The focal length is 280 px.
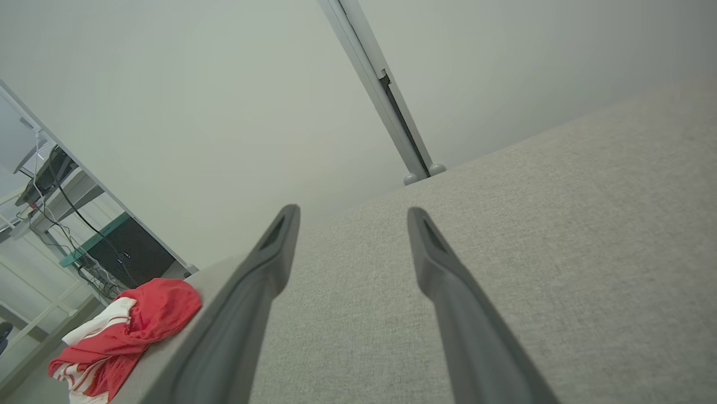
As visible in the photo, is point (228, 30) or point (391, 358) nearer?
point (391, 358)

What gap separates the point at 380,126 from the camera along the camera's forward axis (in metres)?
0.660

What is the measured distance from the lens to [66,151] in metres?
0.892

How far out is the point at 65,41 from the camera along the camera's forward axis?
26.76 inches

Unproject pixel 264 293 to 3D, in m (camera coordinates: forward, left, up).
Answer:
(0.073, 0.025, -0.026)

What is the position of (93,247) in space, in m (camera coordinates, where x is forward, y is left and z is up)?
(1.699, 1.709, -0.320)

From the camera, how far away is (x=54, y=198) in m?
1.116

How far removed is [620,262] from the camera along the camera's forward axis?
173mm

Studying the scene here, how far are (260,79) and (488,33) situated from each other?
1.652ft

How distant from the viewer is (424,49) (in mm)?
556

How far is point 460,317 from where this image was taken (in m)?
0.064

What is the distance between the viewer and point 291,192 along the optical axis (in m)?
0.811

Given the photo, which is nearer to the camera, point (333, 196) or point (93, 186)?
point (333, 196)

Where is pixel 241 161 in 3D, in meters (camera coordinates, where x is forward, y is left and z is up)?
(0.785, 0.334, 0.105)

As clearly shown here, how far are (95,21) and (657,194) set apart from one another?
107.9cm

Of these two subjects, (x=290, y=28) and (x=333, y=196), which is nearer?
(x=290, y=28)

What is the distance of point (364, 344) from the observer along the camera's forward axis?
0.732 feet

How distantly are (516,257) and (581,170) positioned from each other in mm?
123

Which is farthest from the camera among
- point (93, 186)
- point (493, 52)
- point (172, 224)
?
point (93, 186)

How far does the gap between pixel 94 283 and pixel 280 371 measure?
7.925 ft

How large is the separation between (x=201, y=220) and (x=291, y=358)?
2.815 ft

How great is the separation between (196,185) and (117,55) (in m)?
0.393

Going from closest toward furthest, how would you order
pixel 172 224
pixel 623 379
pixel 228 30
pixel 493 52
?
pixel 623 379
pixel 493 52
pixel 228 30
pixel 172 224
